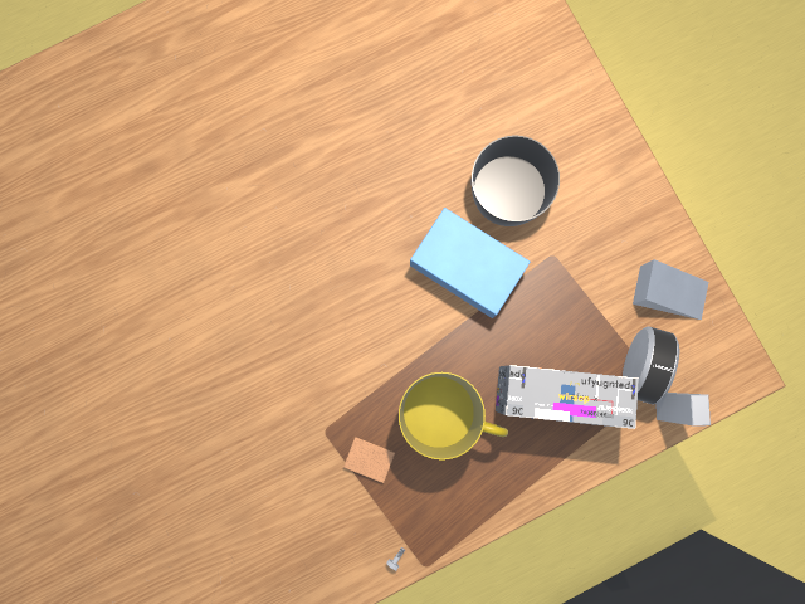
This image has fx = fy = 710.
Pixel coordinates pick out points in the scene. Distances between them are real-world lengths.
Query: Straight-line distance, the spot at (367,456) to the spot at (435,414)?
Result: roughly 9 cm
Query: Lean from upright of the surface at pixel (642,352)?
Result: roughly 1°
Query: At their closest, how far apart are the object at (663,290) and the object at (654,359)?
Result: roughly 3 cm
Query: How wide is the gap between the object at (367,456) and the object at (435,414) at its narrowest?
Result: roughly 3 cm
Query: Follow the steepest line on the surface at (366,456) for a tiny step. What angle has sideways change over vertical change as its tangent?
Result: roughly 90°
